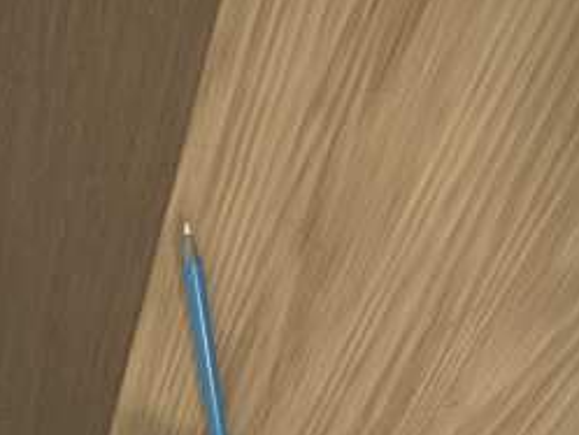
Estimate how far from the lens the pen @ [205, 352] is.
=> 9.4 inches.
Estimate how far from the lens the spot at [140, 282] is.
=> 51.1 inches.
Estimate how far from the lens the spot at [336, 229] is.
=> 8.3 inches.
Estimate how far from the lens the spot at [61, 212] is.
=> 50.5 inches.
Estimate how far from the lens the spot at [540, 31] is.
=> 6.6 inches.
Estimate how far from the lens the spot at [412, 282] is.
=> 8.3 inches.
